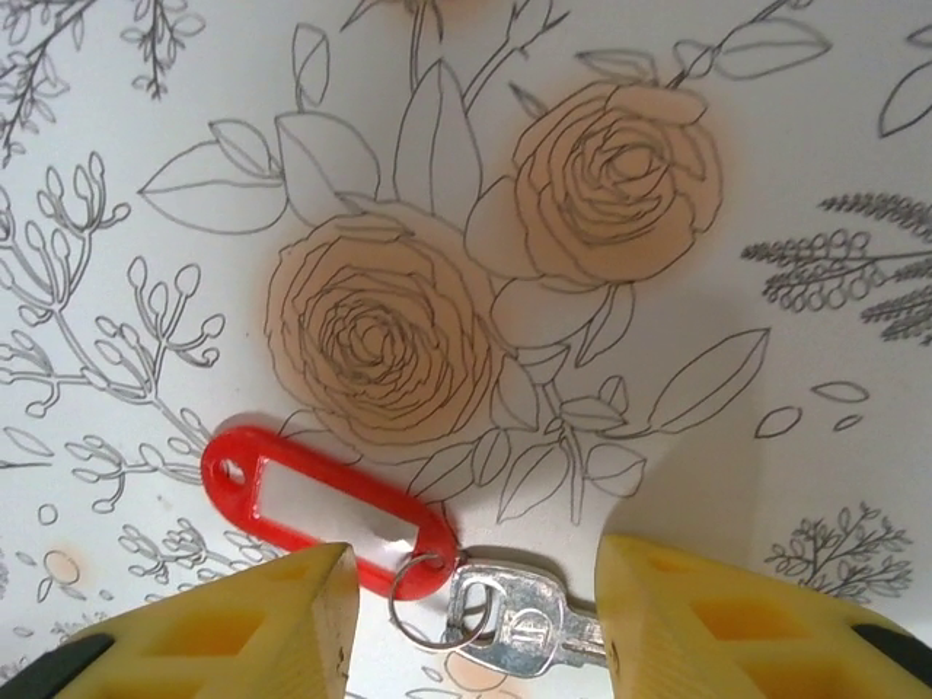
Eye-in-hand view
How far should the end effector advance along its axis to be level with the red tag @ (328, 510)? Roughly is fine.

Around 1 centimetre

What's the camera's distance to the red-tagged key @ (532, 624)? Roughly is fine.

Around 10 centimetres

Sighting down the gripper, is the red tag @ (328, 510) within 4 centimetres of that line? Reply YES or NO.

YES

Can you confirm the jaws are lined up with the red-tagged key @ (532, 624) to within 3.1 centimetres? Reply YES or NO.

YES

